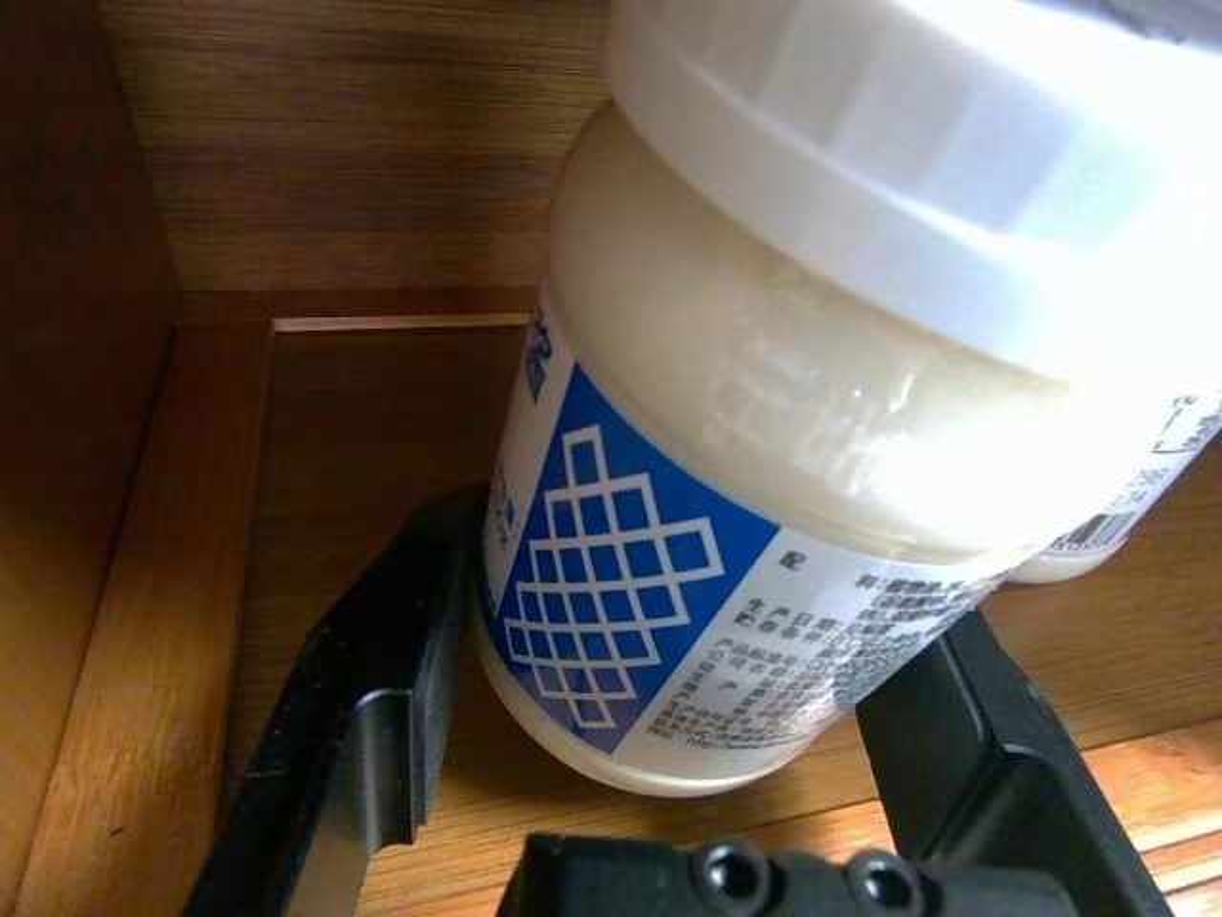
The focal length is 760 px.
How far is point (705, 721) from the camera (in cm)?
8.0
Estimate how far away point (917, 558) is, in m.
0.061
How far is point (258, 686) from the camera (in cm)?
11.3
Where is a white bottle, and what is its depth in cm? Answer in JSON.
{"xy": [837, 339], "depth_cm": 5.4}
